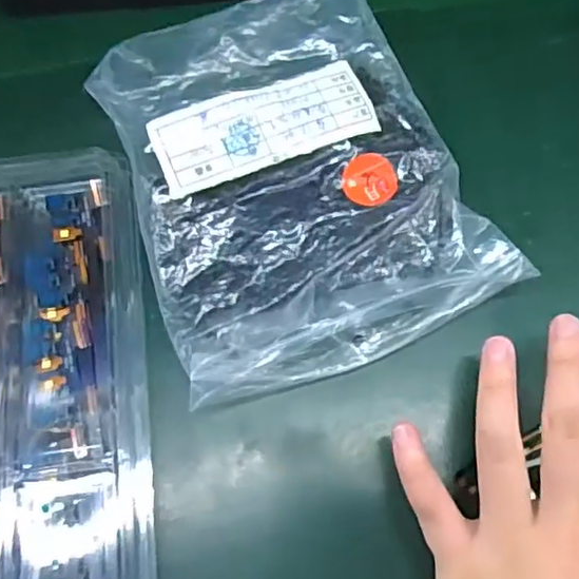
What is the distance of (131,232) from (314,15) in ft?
0.436

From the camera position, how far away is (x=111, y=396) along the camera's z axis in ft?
0.855

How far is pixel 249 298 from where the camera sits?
10.52 inches

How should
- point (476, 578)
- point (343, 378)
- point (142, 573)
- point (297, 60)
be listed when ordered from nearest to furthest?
1. point (476, 578)
2. point (142, 573)
3. point (343, 378)
4. point (297, 60)

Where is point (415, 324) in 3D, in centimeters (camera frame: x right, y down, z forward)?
(5.2, 1.4, 25.9)

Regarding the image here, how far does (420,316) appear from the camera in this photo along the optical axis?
258 millimetres

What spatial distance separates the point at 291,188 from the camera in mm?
277

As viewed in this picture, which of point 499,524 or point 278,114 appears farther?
point 278,114

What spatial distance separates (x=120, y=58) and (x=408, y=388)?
0.644ft

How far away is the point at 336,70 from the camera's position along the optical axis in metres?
0.291

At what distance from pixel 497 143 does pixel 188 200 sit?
0.472ft

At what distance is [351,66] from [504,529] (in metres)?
0.209

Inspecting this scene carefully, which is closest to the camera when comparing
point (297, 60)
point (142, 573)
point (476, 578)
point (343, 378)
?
point (476, 578)

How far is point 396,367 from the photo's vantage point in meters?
0.268

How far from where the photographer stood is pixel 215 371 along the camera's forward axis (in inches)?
9.90

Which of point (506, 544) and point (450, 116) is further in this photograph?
point (450, 116)

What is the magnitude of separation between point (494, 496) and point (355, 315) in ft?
0.292

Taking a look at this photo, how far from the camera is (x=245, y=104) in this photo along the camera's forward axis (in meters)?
0.278

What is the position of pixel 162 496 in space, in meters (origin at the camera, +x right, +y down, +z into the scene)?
(-0.049, 0.081, 0.252)

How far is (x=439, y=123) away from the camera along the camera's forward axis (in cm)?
29.2

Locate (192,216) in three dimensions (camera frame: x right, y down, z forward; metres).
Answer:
(-0.041, -0.031, 0.273)

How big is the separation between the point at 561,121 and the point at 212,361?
198 mm
